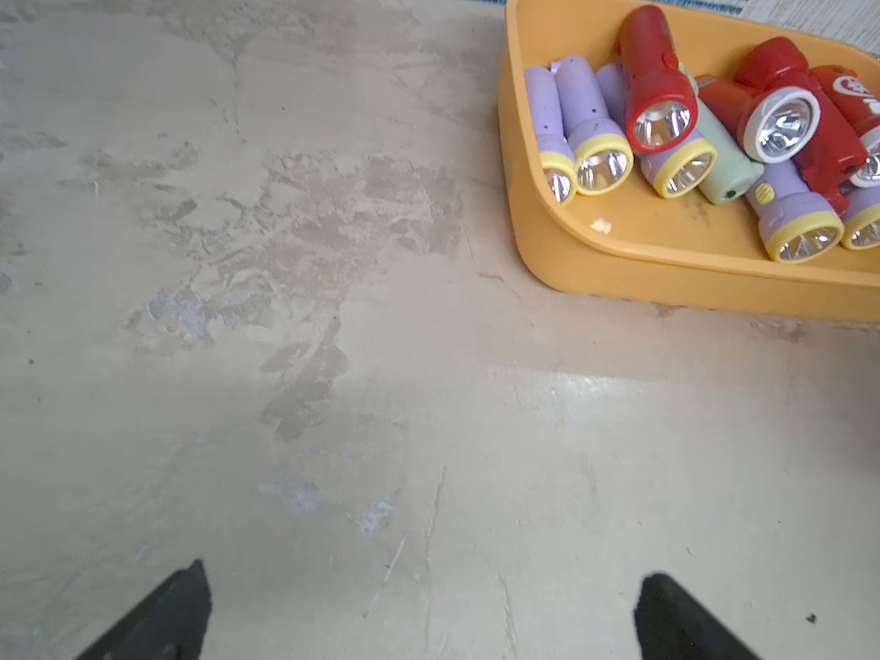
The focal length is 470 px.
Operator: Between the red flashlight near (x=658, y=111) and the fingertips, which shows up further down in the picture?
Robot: the fingertips
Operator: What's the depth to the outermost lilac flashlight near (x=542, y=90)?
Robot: 35.8 centimeters
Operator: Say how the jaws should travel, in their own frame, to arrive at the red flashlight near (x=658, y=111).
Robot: right 16.2 centimeters, up 7.2 centimeters, forward 29.5 centimeters
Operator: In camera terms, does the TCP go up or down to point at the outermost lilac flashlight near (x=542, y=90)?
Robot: up
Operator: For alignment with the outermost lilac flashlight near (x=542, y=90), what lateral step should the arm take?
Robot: right 8.8 centimeters
